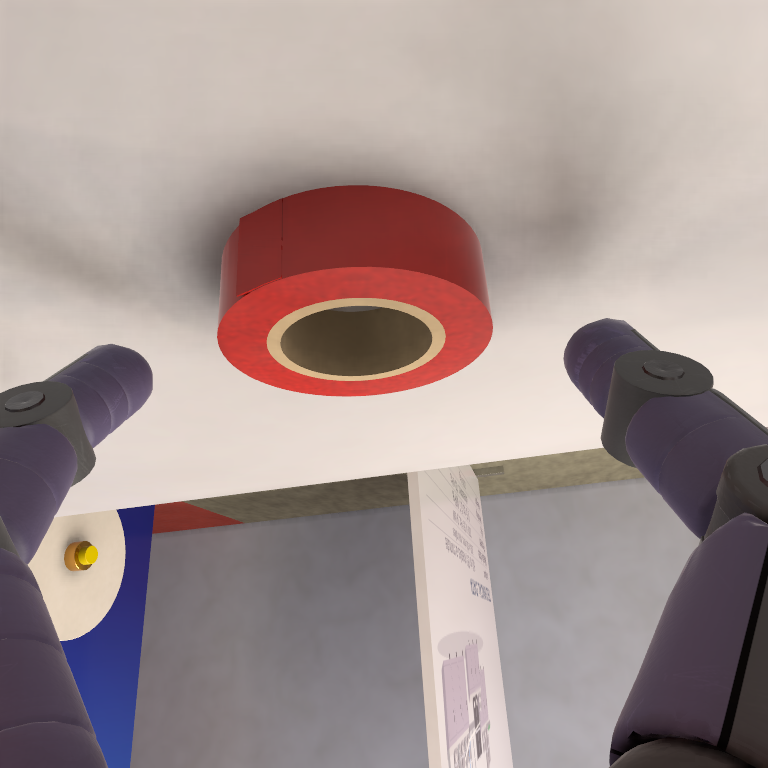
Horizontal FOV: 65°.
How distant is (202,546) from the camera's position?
569.2 centimetres

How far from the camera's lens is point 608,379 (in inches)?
4.66

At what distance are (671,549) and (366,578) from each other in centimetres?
246.7

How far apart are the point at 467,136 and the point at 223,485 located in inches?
10.04

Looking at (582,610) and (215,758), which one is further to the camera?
(215,758)

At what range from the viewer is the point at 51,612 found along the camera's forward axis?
4.508ft

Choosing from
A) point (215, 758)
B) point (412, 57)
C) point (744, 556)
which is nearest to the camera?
point (744, 556)

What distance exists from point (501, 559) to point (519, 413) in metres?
4.988

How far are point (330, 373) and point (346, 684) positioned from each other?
5.348m

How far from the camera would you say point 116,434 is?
238 mm

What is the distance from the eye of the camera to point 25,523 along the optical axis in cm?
9.2

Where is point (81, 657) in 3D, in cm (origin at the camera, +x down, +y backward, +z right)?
(159.5, -349.1, -176.4)

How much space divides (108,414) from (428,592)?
2.076m

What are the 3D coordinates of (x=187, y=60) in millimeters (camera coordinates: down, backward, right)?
(-49, -90, -30)

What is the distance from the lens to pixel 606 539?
477.7 cm

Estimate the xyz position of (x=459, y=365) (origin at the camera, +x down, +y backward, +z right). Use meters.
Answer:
(-0.005, -0.151, 0.019)

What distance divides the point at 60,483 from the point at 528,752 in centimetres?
517.4

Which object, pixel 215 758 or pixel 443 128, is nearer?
pixel 443 128

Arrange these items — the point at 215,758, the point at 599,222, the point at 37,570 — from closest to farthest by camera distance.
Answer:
the point at 599,222, the point at 37,570, the point at 215,758

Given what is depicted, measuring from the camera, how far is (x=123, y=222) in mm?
123

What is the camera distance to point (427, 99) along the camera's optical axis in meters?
0.099

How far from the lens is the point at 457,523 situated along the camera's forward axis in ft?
9.885

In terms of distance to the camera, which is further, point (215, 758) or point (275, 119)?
point (215, 758)
